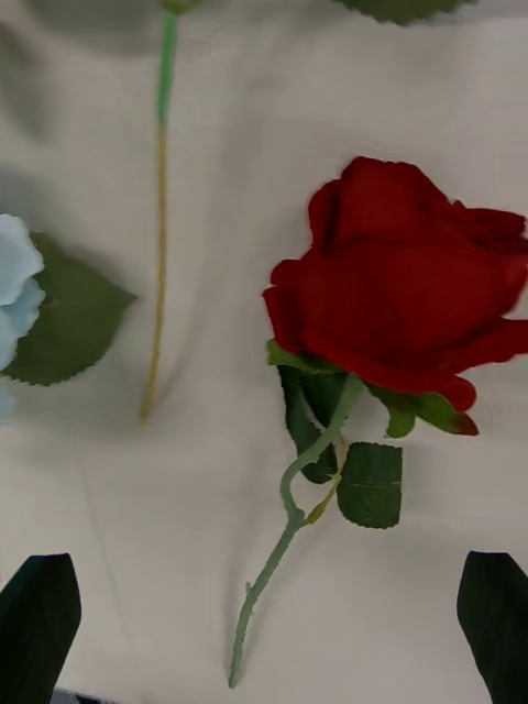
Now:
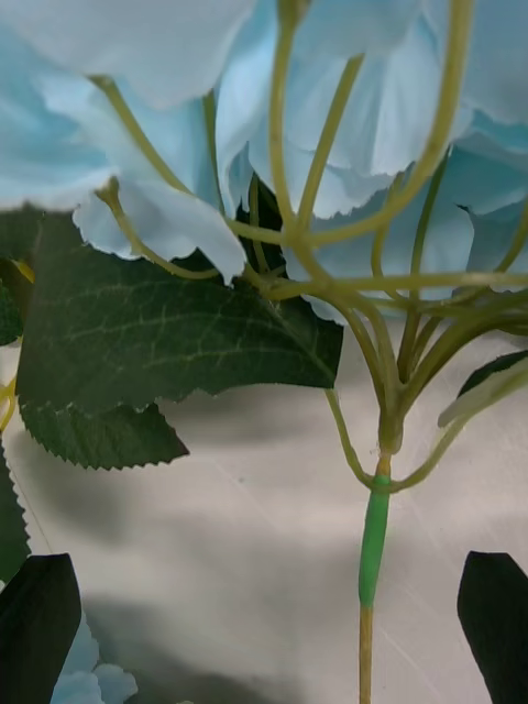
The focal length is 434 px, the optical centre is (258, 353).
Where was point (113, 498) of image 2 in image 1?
[41, 97]
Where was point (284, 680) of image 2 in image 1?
[137, 275]
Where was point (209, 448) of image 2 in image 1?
[108, 58]
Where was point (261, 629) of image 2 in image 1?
[126, 227]
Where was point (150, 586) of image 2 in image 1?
[58, 180]
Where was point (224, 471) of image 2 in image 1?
[116, 80]
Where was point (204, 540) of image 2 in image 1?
[96, 141]
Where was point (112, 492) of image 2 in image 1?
[41, 91]
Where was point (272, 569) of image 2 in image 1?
[139, 173]
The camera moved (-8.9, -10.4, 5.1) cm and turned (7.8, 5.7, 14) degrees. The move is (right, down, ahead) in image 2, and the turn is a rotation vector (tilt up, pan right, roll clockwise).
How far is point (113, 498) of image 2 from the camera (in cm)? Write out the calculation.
Same point in image 1: (41, 97)
Lens distortion: small
Corrected for the turn = (41, 97) rotated by (-7.8, -5.7, -14) degrees = (-50, 221)
Disparity in y = 221 - 498 = -277 px
Pixels from centre = 221 - 353 = -132 px
Depth = (focal length * move down - pixels from centre * move ahead) / disparity = (434 * (-10.4) - (-132) * 5.1) / (-277) = (-4513.6 - (-673.2)) / (-277) = -3840.4 / (-277) = 13.9 cm
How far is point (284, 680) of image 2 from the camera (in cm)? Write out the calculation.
Same point in image 1: (137, 275)
Lens distortion: too large to triangulate
Depth by eye ~ 14.6 cm
